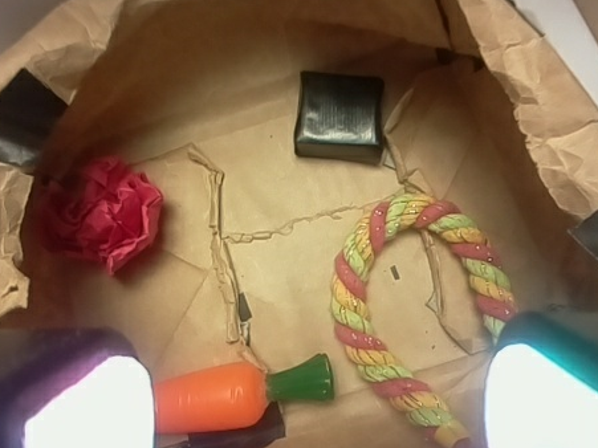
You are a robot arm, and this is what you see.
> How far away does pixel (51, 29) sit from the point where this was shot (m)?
0.168m
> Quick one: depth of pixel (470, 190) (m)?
0.229m
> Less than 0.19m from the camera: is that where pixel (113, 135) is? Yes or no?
No
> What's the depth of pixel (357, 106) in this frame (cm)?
23.4cm
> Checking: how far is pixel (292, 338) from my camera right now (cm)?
22.5cm
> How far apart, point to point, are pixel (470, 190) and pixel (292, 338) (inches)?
4.8in
